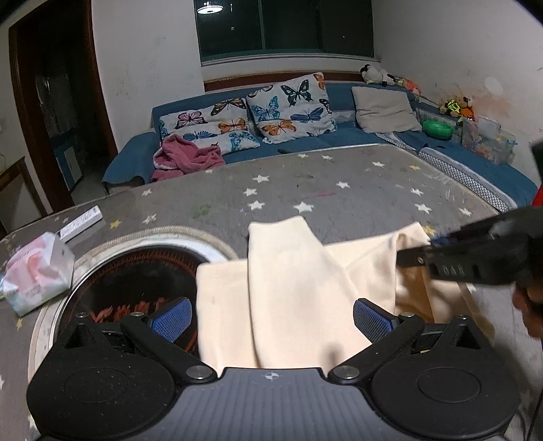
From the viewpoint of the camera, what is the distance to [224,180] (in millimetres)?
458

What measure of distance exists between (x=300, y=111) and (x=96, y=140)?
114.75 inches

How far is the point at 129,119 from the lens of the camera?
151.8cm

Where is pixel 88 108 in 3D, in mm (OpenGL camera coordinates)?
(-2542, 1797, -2418)

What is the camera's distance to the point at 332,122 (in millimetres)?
1720

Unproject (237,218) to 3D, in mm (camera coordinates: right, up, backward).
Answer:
(-52, 30, -359)

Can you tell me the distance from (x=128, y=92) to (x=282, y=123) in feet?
3.900

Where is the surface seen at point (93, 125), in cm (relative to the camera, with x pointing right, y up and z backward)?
(-249.0, 157.5, -257.3)

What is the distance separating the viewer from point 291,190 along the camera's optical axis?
0.409 m

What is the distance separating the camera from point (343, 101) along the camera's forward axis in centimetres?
176.0

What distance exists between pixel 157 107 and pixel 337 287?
1.825 meters

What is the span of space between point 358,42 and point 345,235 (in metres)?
3.068

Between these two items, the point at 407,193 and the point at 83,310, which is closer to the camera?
the point at 83,310

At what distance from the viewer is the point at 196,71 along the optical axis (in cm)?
149.6

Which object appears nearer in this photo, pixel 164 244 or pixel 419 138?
pixel 164 244

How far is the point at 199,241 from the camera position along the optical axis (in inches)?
12.93

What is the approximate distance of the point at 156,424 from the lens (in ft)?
0.133

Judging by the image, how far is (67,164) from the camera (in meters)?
2.159

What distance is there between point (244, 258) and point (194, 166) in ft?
3.561

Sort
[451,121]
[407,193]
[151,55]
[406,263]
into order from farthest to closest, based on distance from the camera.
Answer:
[451,121] > [151,55] > [407,193] > [406,263]

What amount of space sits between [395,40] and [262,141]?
6.808ft

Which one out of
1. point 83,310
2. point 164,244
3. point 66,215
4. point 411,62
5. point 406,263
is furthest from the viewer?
point 411,62

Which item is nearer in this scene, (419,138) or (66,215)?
(66,215)
